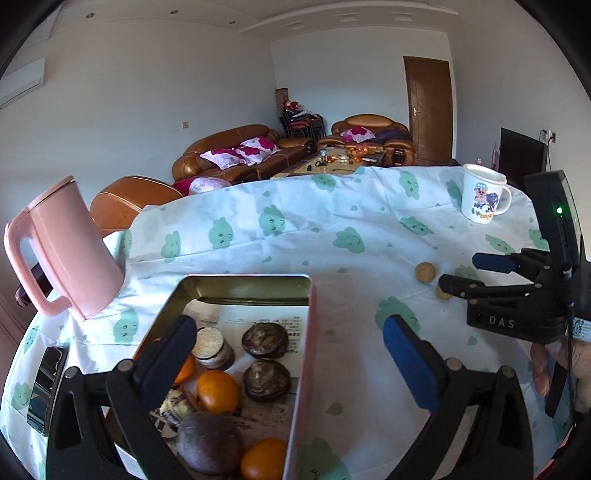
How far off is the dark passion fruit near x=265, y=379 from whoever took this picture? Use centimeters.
approx. 15.1 centimeters

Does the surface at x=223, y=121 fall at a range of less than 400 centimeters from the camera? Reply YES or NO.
YES

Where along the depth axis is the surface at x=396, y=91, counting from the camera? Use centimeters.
approx. 296.7 centimeters

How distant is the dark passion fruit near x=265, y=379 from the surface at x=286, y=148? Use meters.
approx. 3.399 meters

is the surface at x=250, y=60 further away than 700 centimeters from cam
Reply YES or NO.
NO

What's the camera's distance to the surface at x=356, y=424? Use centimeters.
approx. 12.9 centimeters

